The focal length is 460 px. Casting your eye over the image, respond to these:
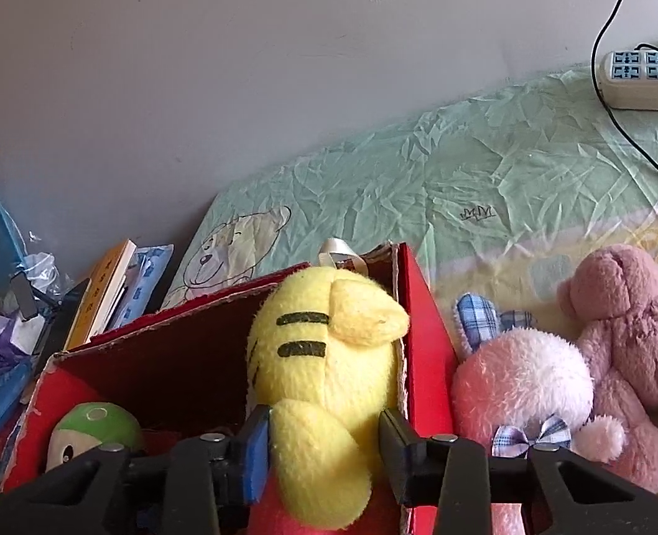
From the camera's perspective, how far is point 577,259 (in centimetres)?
31.6

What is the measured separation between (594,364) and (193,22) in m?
0.584

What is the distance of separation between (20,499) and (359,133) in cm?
61.6

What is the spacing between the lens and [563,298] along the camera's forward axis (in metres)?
0.272

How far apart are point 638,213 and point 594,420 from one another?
207 mm

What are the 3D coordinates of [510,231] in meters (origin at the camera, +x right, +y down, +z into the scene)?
(0.152, -0.032, 0.369)

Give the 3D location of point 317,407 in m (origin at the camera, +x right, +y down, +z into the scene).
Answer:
(-0.003, 0.040, 0.130)

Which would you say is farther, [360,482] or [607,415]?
[607,415]

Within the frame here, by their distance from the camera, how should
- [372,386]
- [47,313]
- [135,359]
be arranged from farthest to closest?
1. [47,313]
2. [135,359]
3. [372,386]

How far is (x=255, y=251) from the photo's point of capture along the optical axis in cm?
53.5

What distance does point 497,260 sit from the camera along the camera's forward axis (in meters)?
0.356

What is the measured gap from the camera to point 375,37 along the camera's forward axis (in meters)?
0.528

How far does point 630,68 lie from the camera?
0.394 metres

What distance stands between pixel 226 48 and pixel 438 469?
0.593 meters

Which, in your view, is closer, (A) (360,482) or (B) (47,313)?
(A) (360,482)

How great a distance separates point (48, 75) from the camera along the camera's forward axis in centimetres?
58.9

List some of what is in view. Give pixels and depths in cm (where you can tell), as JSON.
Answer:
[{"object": "pink rabbit", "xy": [520, 392], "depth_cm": 19.4}, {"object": "red box", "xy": [424, 336]}, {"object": "mauve bear", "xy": [639, 336], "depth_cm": 21.1}, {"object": "bed", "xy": [514, 168], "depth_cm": 42.2}]

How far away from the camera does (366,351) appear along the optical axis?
160 mm
